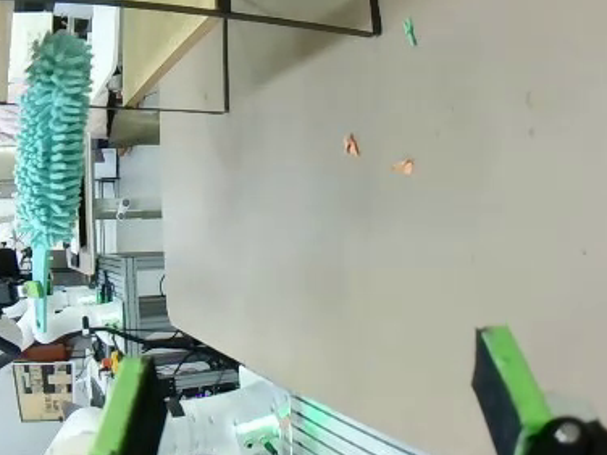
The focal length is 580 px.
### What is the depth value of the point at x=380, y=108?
0.523 meters

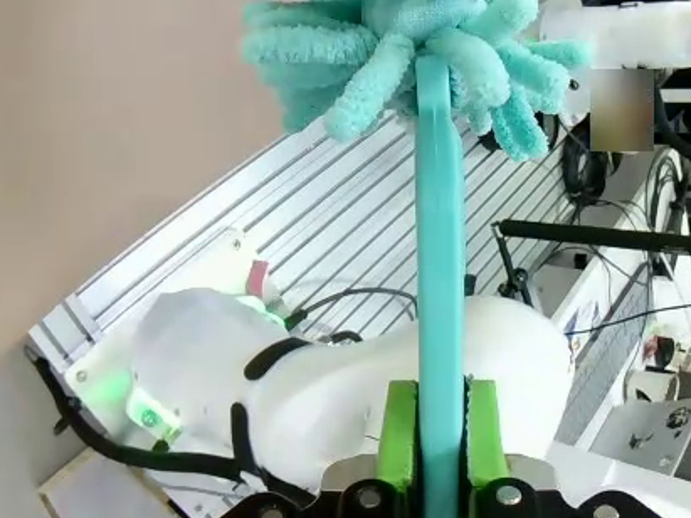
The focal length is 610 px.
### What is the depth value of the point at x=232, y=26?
0.458 meters

